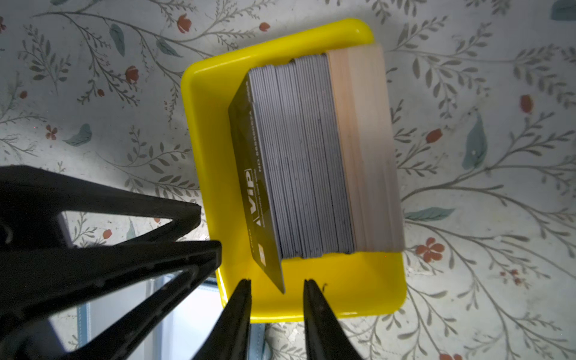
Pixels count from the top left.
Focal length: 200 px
Input: Measure the spot at pixel x=331, y=229 to the spot at pixel x=466, y=91, straight line. (Unit: cm)
Output: 11.6 centimetres
Input: Could you tell me how far apart the spot at pixel x=338, y=151 and the spot at pixel x=346, y=70 really are? (Unit: cm)
Output: 3.2 centimetres
Input: In this picture, how far from the camera is the spot at pixel x=224, y=44? (Unit: cm)
Output: 14.0 centimetres
Input: Depth-wise, the spot at pixel x=273, y=328 or the spot at pixel x=346, y=70: which comes first?
Output: The spot at pixel x=346, y=70
